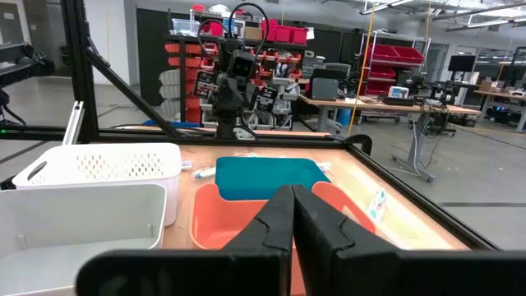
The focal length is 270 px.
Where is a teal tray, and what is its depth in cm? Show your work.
Pixel: (251, 177)
Opposite edges: (215, 178), (327, 178)
Span in the image = 327 − 215 = 112 px
Physical span ≈ 20.0 cm
Distance = focal length × physical span / span in the image = 270 × 20.0 / 112 = 48.2 cm
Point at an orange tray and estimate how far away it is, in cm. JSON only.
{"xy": [222, 216], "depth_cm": 38.0}
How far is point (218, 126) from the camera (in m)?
0.754
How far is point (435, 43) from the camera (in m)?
4.915
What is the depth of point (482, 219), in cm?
215.2
